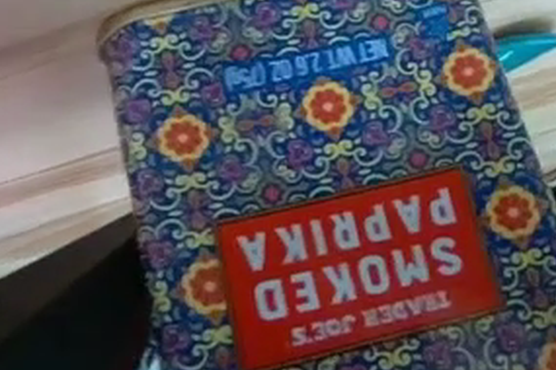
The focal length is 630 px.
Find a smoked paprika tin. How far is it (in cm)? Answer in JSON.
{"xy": [379, 337], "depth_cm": 8.3}
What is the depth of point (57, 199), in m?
0.195
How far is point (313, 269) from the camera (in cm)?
8.6
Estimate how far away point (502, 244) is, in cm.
8.8
